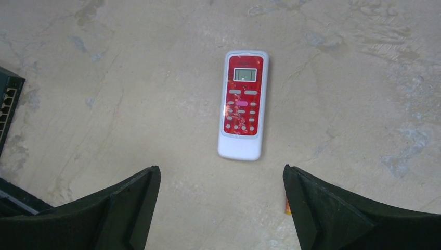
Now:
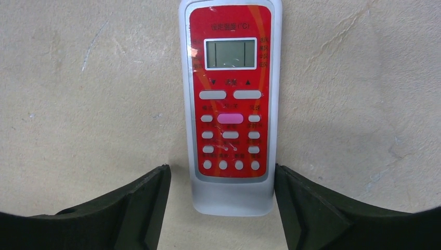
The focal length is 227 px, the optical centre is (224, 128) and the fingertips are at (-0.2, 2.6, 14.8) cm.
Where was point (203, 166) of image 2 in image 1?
[225, 127]
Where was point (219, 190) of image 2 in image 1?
[233, 142]
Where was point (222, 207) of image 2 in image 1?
[233, 152]
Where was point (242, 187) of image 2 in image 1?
[244, 140]
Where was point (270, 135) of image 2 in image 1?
[260, 113]
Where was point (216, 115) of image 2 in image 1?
[235, 101]
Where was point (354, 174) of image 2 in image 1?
[308, 145]
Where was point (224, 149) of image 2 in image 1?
[237, 119]
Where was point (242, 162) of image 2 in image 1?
[245, 126]
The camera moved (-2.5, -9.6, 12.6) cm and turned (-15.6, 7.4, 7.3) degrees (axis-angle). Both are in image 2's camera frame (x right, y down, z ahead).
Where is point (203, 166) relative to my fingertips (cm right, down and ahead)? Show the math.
Same point in image 1: (225, 127)
Lens distortion: small
With the camera's turn undone = (225, 127) rotated by (15.6, -7.4, -7.3) degrees = (191, 65)
Shift in y = 65 - 166 = -101 px
Pixels from centre = 65 - 128 = -63 px
Depth = (focal length * move down - pixels from centre * move ahead) / shift = (227 * (-9.6) - (-63) * 12.6) / (-101) = (-2179.2 - (-793.8)) / (-101) = -1385.4 / (-101) = 13.7 cm
Right of the camera = (x - centre x) * depth / focal length = (203 - 224) * 13.7 / 227 = -1.3 cm
Down from the camera = (y - centre y) * depth / focal length = (166 - 128) * 13.7 / 227 = 2.3 cm
From the fingertips = (right, down, depth) - fingertips = (-1.3, 2.3, 13.7) - (-0.2, 2.6, 14.8) = (-1.1, -0.3, -1.1) cm
Between the fingers? yes
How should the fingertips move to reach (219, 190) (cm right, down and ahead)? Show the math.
Same point in image 1: (233, 142)
Lens distortion: small
With the camera's turn undone = (233, 142) rotated by (15.6, -7.4, -7.3) degrees = (201, 80)
Shift in y = 80 - 190 = -110 px
Pixels from centre = 80 - 128 = -48 px
Depth = (focal length * move down - pixels from centre * move ahead) / shift = (227 * (-9.6) - (-48) * 12.6) / (-110) = (-2179.2 - (-604.8)) / (-110) = -1574.4 / (-110) = 14.3 cm
Right of the camera = (x - centre x) * depth / focal length = (219 - 224) * 14.3 / 227 = -0.3 cm
Down from the camera = (y - centre y) * depth / focal length = (190 - 128) * 14.3 / 227 = 3.9 cm
From the fingertips = (right, down, depth) - fingertips = (-0.3, 3.9, 14.3) - (-0.2, 2.6, 14.8) = (-0.1, 1.3, -0.5) cm
Between the fingers? yes
